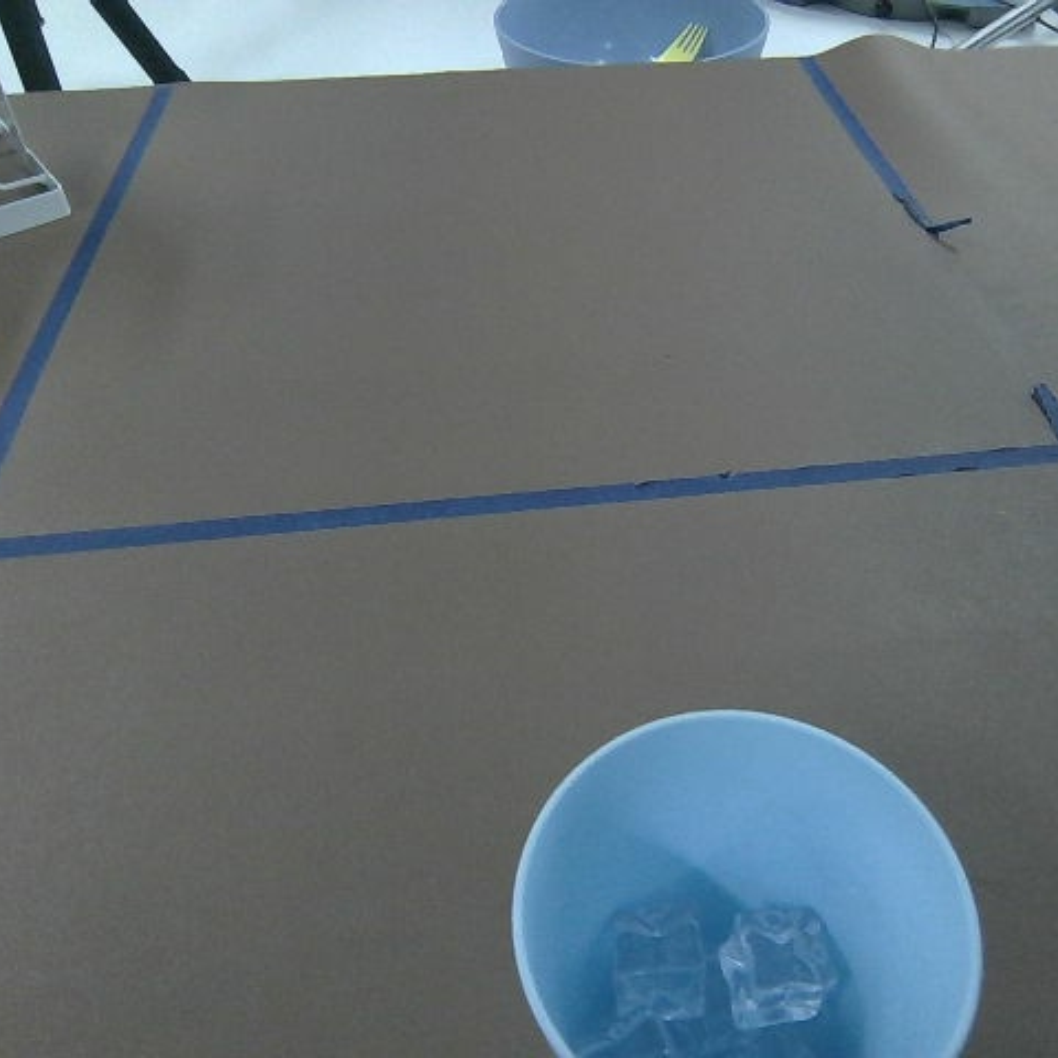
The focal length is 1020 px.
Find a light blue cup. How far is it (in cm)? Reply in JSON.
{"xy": [715, 810], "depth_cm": 21.1}
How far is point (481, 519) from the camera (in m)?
0.357
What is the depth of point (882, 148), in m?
0.567
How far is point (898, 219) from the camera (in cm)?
51.0
